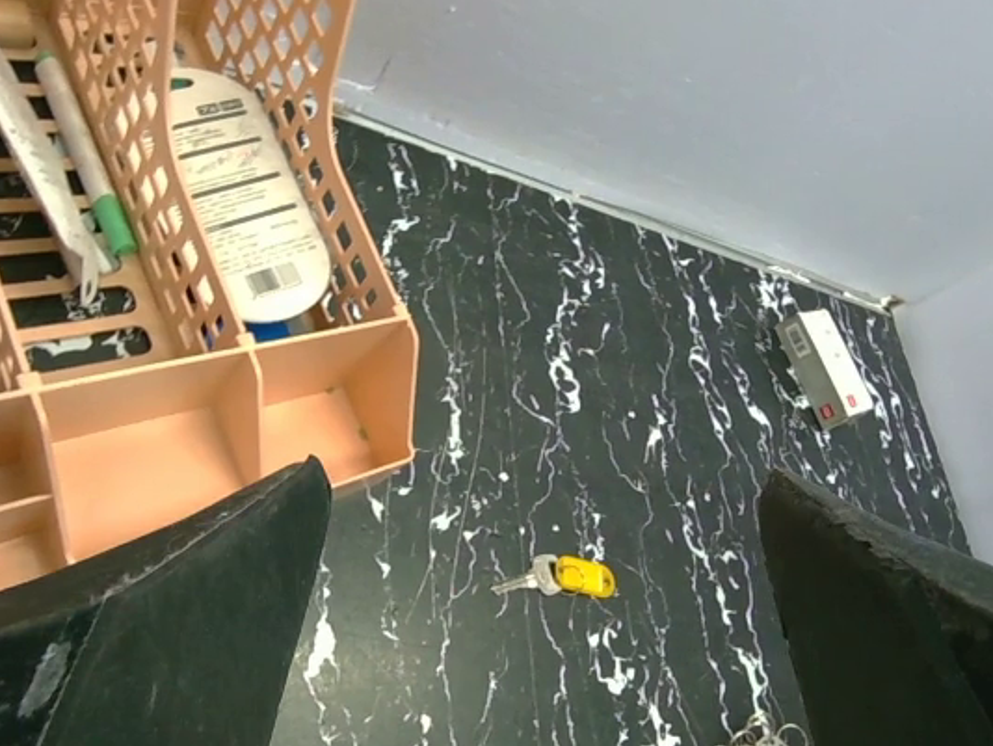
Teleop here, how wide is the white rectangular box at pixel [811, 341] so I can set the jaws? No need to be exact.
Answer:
Around 59 millimetres, I'd say.
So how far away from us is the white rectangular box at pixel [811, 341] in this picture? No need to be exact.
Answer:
The white rectangular box at pixel [811, 341] sits about 709 millimetres away.
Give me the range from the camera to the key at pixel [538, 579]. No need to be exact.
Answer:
Its depth is about 452 millimetres.
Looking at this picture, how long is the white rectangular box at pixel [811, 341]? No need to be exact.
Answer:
Roughly 112 millimetres.
